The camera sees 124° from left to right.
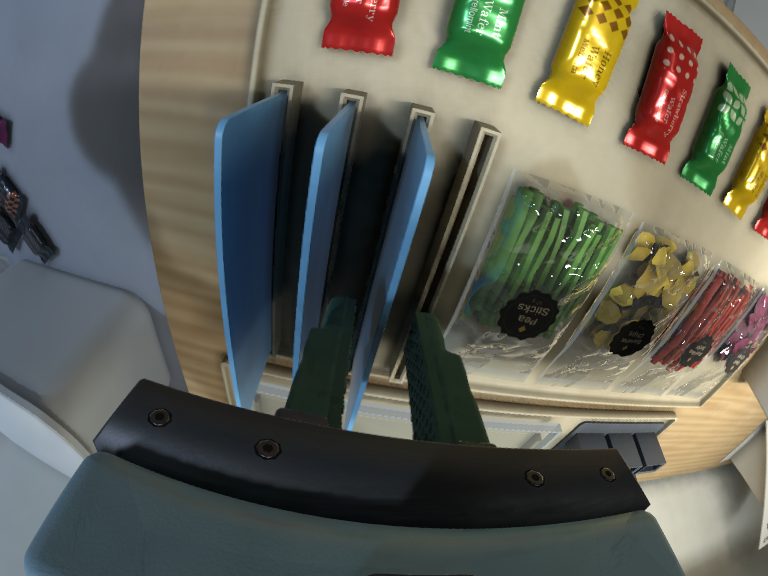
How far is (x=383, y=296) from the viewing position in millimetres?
142

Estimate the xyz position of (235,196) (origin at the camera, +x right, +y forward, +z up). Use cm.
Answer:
(-5.5, 12.1, 3.4)

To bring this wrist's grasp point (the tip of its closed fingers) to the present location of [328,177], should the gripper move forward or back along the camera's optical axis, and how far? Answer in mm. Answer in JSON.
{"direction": "back", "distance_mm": 27}

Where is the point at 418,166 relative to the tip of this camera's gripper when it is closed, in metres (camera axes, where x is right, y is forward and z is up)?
(0.013, -0.037, 0.057)

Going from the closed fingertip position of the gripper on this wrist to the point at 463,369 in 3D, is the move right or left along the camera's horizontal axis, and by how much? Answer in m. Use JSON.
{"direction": "right", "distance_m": 0.028}

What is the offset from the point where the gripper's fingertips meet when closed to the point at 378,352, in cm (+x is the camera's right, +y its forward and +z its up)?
(-0.3, 12.0, -3.4)

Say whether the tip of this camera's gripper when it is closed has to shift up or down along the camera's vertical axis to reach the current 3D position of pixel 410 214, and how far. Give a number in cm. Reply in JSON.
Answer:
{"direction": "up", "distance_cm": 3.9}

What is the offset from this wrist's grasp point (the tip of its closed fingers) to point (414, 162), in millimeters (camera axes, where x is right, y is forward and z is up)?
(13, -23, 63)

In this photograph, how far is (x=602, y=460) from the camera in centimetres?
6.5

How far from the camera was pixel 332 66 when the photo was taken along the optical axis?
0.150 metres

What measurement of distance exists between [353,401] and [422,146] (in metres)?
0.134

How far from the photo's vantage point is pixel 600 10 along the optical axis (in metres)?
0.108

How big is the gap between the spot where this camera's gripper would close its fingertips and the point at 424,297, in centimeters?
6.7

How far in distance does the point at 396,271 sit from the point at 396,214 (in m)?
0.045

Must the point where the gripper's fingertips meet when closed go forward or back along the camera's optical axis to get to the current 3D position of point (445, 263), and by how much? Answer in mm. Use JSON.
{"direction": "forward", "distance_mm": 50}

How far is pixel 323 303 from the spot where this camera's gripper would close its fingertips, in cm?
7.7

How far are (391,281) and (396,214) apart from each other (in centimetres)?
4.5

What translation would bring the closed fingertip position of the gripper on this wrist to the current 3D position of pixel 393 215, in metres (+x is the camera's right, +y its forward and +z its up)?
(0.006, 0.022, 0.052)

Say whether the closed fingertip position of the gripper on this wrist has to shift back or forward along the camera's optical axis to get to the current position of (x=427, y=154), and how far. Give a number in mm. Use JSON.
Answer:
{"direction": "back", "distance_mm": 49}

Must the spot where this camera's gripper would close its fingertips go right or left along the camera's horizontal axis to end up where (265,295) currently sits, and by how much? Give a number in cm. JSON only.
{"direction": "left", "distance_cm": 7.0}
